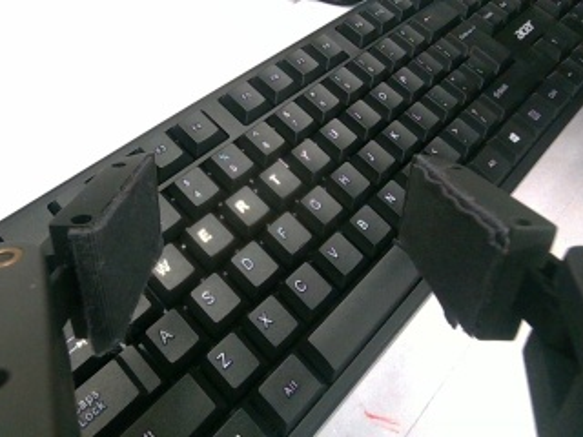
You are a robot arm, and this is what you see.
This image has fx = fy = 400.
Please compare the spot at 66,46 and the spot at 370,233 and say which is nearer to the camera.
the spot at 370,233
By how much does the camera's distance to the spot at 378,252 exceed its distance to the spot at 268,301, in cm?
2.2 cm
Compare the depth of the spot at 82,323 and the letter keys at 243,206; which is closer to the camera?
the spot at 82,323
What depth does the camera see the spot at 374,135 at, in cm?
19.4 cm
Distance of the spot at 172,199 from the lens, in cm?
15.4 cm
